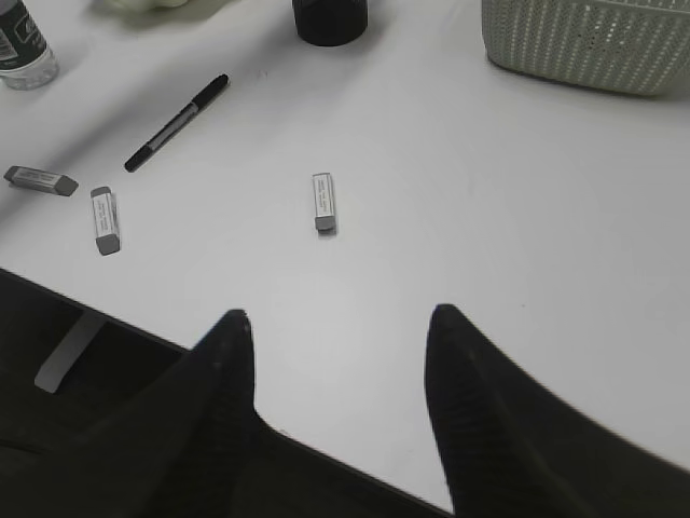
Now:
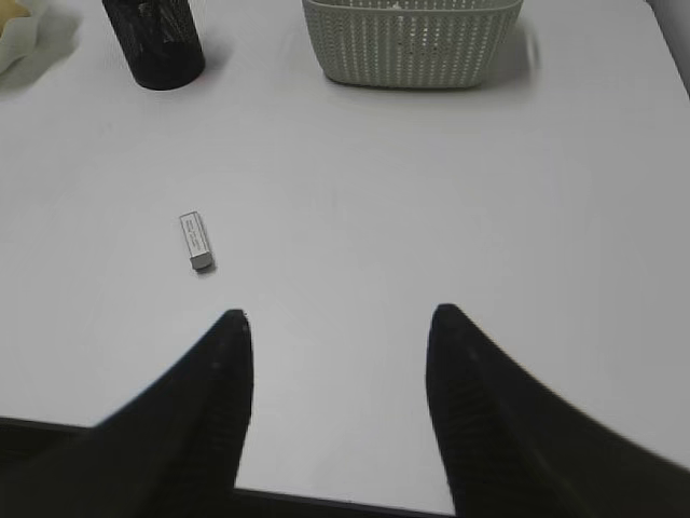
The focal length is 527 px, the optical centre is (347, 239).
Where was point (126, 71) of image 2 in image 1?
[292, 21]
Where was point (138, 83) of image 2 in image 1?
[300, 35]
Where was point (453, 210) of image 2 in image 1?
[597, 229]
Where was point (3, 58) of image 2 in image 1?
out of view
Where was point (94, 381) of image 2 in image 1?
[208, 311]
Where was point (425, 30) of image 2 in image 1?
[613, 25]
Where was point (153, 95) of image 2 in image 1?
[313, 50]
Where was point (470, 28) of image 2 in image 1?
[667, 31]
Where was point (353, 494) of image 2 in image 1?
[424, 492]
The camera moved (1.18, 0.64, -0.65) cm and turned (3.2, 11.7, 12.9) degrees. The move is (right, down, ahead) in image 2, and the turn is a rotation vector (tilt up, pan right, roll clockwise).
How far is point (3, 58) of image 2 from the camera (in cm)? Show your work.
Match in image 1: out of view, so can't triangulate
Estimated depth ≈ 52.7 cm
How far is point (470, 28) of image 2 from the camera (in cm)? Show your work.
Match in image 1: (667, 31)
Lens distortion: small
Corrected for the turn = (667, 31) rotated by (-3.2, -11.7, -12.9) degrees = (486, 32)
Parallax in x = 486 − 470 = 16 px
Pixels from centre = 486 − 347 = 139 px
Depth = (focal length × move right − pixels from centre × move ahead) / parallax = (527 × 1.18 − 139 × (-0.65)) / 16 = (621.86 − (-90.35)) / 16 = 712.21 / 16 = 44.5 cm
